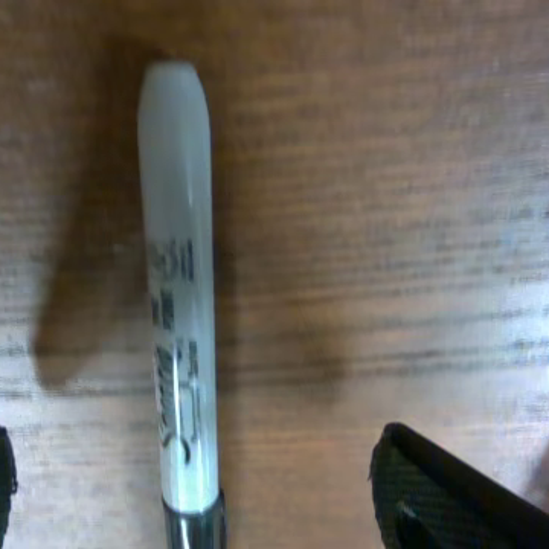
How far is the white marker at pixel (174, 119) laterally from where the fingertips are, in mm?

left by 3 mm

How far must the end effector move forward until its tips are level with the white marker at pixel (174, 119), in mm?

around 7 mm

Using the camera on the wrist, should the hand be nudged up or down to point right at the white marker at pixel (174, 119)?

up

